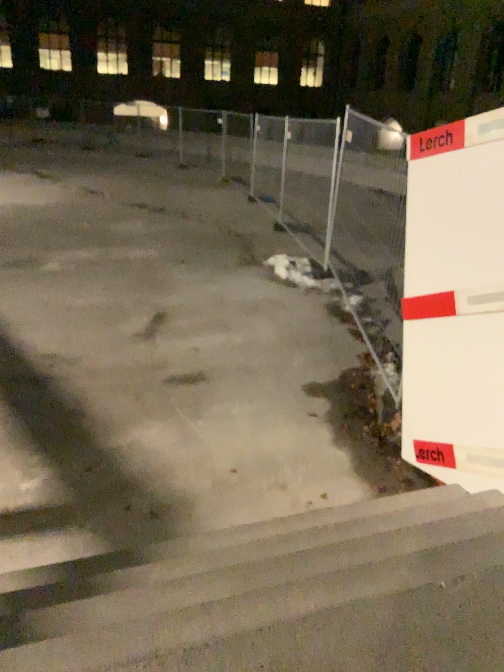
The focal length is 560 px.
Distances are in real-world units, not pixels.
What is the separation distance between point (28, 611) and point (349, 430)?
8.45ft

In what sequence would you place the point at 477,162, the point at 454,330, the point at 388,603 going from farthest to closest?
the point at 454,330, the point at 477,162, the point at 388,603

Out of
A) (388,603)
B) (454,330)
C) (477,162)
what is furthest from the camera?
(454,330)

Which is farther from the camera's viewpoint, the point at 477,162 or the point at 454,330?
the point at 454,330

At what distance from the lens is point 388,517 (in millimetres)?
2621

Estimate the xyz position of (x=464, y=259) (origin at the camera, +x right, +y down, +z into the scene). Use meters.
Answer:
(1.21, -0.39, 3.20)

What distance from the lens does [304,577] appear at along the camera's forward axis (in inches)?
81.3

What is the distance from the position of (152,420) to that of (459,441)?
6.90 ft

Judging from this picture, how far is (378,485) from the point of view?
11.5ft

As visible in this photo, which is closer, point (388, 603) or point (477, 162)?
point (388, 603)

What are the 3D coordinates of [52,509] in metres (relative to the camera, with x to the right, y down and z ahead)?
(-1.13, 1.02, 3.20)

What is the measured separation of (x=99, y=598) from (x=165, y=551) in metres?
0.50

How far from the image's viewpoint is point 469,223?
3127 mm

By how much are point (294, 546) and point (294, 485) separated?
1.04 metres

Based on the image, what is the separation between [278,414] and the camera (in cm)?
429

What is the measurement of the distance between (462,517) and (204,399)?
2.39 meters

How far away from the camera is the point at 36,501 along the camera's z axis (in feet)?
10.7

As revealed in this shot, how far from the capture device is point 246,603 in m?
1.86

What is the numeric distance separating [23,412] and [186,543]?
77.0 inches

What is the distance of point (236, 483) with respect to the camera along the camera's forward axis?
3.51 meters

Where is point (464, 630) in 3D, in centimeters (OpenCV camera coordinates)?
(62, 88, 164)

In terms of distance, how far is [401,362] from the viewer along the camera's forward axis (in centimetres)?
381

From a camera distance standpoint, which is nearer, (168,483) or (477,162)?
(477,162)
